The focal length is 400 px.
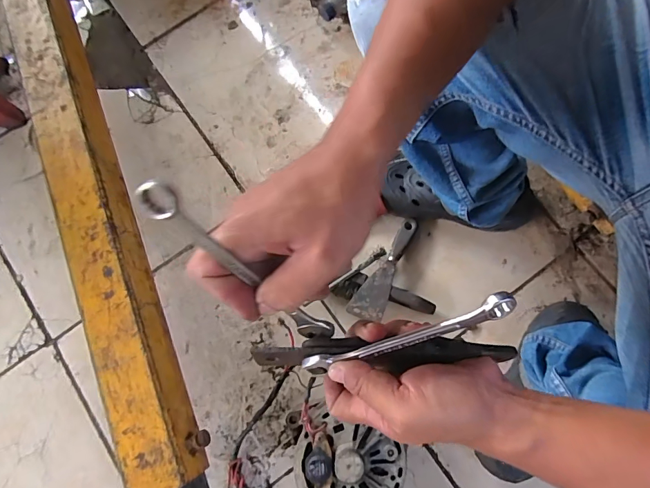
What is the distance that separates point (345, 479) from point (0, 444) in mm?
589

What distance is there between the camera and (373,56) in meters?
0.24

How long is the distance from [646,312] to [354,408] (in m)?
0.27

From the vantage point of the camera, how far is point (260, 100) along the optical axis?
0.80 meters

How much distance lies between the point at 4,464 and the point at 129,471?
1.129ft

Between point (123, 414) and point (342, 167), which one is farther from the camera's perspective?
point (123, 414)

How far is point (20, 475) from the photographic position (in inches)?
27.11

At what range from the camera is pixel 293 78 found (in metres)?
0.79

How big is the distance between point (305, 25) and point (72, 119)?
46.1 cm

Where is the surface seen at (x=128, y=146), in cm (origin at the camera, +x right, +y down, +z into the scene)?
(-35.1, -17.8, 77.3)

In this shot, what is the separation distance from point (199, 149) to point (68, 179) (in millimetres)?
235

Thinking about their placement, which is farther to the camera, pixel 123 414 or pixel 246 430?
pixel 246 430

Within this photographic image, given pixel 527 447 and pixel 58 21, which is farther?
pixel 58 21

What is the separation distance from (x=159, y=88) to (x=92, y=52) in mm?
159

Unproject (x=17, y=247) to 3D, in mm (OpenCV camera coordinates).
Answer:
(-538, 5, 772)

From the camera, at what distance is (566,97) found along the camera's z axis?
331 mm

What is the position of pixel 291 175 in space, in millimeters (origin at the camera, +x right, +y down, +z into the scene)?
(-18, -38, 227)

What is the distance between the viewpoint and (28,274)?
0.76 metres

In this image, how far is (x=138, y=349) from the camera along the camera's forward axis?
540 mm

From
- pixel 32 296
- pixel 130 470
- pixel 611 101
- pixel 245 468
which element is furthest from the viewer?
pixel 32 296

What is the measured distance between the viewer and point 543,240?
66.9cm

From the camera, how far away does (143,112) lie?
825 millimetres

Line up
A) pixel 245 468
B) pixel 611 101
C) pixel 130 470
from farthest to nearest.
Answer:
pixel 245 468 > pixel 130 470 > pixel 611 101
